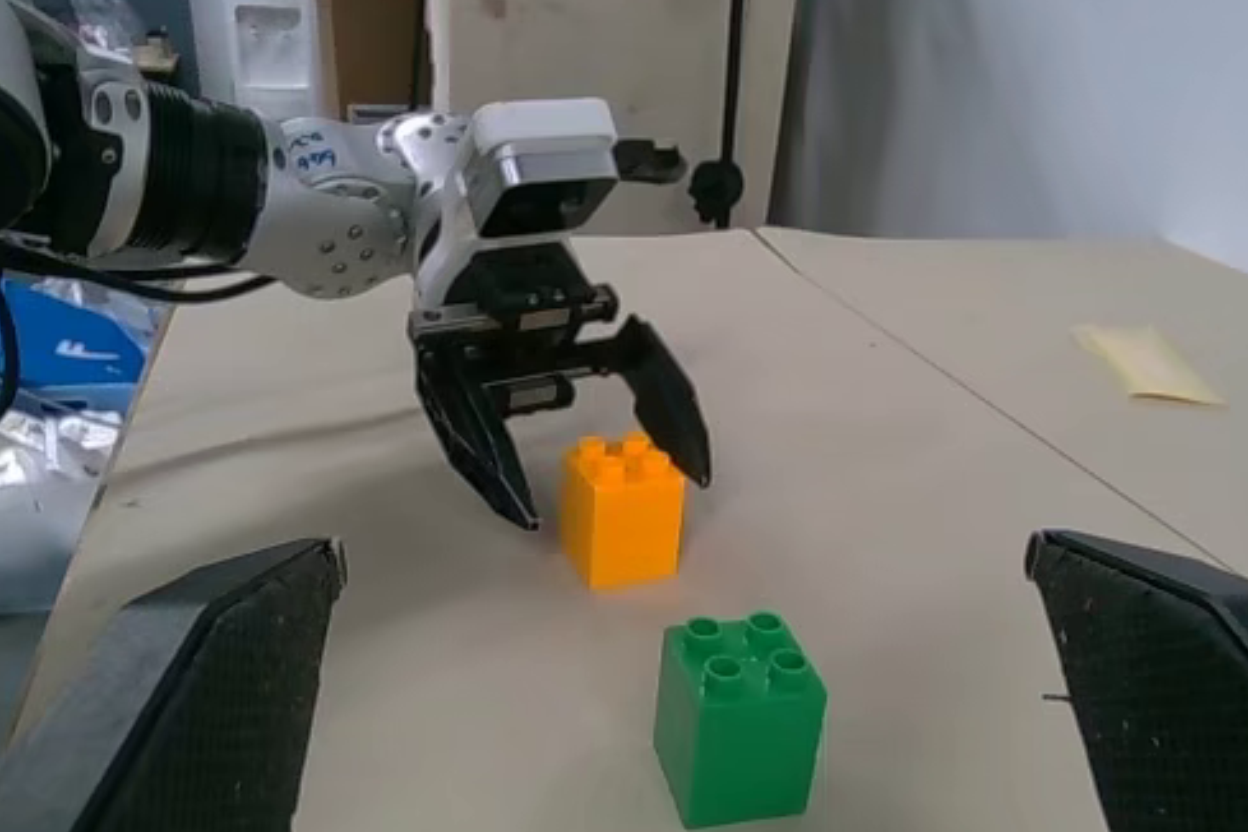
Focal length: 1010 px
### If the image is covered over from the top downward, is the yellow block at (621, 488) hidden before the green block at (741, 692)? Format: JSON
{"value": "yes"}

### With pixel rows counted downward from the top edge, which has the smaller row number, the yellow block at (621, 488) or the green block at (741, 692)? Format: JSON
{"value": "the yellow block"}

